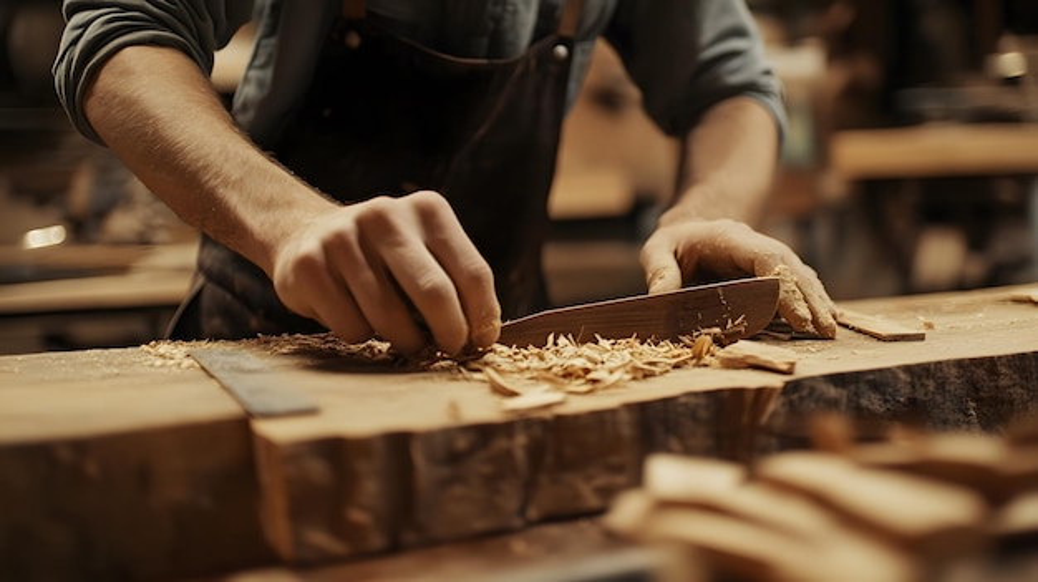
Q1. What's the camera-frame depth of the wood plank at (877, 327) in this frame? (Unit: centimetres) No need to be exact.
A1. 118

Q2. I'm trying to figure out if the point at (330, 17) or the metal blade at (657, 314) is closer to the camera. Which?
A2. metal blade at (657, 314)

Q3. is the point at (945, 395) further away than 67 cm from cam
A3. Yes.

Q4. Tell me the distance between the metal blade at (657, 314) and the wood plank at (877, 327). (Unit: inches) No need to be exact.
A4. 7

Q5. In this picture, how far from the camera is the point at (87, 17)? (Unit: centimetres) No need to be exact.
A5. 124

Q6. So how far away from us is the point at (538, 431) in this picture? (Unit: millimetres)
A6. 935

